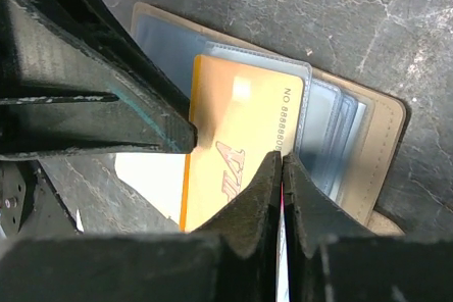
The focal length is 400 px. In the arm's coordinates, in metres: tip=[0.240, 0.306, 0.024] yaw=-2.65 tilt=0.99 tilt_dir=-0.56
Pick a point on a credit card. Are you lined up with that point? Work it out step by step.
Credit card: at (244, 110)
Where the gripper would land, going straight down: (303, 156)
Gap right in the picture ≈ -0.021 m
Gap up in the picture ≈ 0.018 m
Picture right, in the arm's axes = (cos(yaw), sin(yaw)) = (cos(-2.65), sin(-2.65)) = (-0.882, -0.472)
Picture up, in the arm's axes = (-sin(yaw), cos(yaw)) = (0.472, -0.882)
Move = gap right × picture right + gap up × picture up = -0.021 × (-0.882, -0.472) + 0.018 × (0.472, -0.882) = (0.027, -0.006) m
Target = tip + move = (0.240, 0.306) + (0.027, -0.006) = (0.267, 0.300) m
Distance to move = √(0.027² + (-0.006)²) = 0.028 m
Lined up (within 0.02 m)? 0.028 ≥ 0.02, so no
